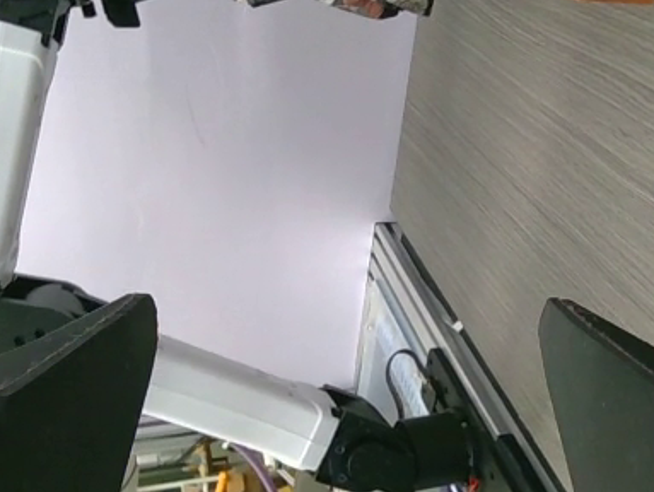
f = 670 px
(1) Next: depth of the point at (499,284) minus depth of the point at (72,450). In m, please. Number only.
Solution: 0.43
(2) Next: depth of the point at (443,65) minus depth of the point at (96,405). In m, please. Number only.
Solution: 0.49
